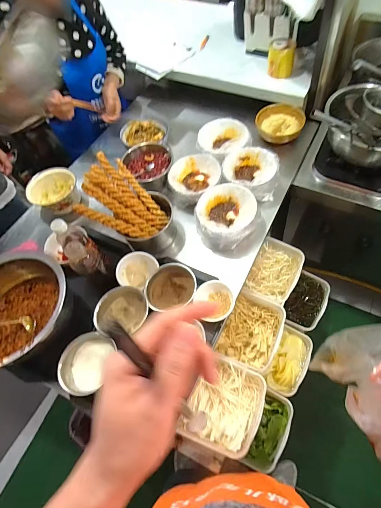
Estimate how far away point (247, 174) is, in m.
0.888
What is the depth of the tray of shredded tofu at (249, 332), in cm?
81.4
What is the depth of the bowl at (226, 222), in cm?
87.7
